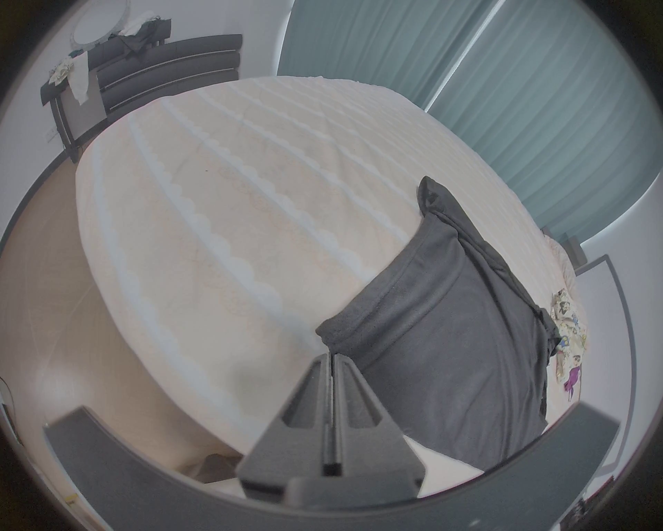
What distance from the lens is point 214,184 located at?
0.155 metres

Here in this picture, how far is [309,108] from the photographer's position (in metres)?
0.298

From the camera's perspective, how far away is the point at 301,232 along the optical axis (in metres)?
0.163

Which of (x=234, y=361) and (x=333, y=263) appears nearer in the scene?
(x=234, y=361)

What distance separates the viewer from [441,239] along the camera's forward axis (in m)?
0.201

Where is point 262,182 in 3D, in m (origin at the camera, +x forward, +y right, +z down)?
(0.175, -0.073, -0.089)

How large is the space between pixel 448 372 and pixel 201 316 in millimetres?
220

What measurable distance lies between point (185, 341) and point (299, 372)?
0.084 meters

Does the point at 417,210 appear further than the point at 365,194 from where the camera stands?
Yes

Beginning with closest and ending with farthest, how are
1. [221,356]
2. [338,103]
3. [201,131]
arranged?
1. [221,356]
2. [201,131]
3. [338,103]

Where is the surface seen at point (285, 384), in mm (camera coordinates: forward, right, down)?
(108, -31, 82)

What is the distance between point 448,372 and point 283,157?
0.304m

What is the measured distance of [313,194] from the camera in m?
0.189

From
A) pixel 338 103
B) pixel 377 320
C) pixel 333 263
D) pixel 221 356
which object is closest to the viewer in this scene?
pixel 221 356

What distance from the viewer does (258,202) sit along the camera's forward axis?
16.2 centimetres

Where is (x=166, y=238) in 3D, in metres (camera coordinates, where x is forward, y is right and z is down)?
(0.119, -0.141, -0.023)

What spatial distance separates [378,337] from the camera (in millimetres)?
133

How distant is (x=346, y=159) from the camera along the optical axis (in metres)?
0.240

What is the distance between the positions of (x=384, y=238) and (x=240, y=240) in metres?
0.146

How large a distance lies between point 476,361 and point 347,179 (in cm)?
27.4

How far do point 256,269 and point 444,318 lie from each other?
0.188m

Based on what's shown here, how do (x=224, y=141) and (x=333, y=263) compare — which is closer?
(x=333, y=263)

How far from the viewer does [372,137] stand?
309 mm
